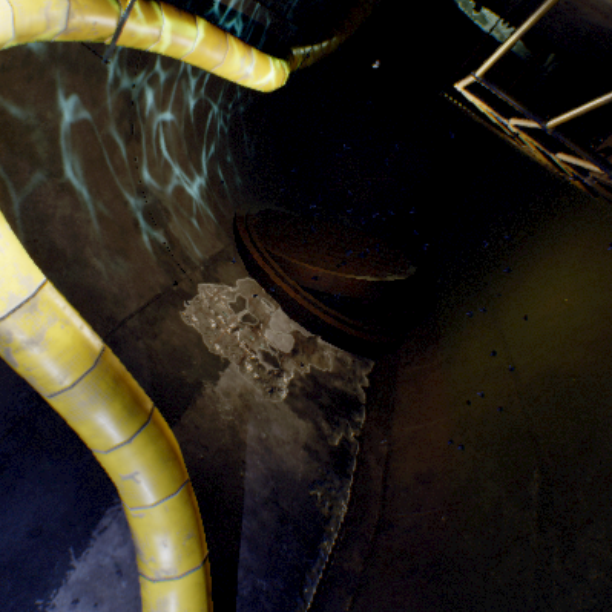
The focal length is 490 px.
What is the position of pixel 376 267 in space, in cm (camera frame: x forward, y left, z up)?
(714, -96, 58)

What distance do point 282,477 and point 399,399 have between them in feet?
6.97

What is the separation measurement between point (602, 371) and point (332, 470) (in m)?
2.35

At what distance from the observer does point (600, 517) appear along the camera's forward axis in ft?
10.7

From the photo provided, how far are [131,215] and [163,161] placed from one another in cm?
103

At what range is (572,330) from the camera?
482cm

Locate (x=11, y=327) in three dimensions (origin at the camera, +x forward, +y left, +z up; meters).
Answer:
(2.21, 1.40, -0.10)

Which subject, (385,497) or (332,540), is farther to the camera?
(385,497)

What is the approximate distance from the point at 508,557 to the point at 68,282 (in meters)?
3.72

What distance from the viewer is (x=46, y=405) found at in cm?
351

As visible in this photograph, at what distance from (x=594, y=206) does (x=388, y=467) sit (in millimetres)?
4004

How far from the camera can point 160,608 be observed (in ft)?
9.58

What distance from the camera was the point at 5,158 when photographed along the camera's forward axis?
3340 millimetres

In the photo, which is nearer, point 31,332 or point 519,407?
point 31,332

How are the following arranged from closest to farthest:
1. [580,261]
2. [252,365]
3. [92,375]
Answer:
[92,375], [252,365], [580,261]

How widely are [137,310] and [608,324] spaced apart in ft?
13.3

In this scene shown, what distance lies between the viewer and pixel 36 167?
11.8ft

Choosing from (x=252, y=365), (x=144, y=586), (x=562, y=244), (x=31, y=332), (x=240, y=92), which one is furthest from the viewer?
(x=240, y=92)

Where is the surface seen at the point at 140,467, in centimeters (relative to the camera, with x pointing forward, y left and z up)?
(278, 95, -90)

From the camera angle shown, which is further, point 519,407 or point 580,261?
point 580,261

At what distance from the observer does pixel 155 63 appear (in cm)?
479

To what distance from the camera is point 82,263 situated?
399cm

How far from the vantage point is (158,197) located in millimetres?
5284
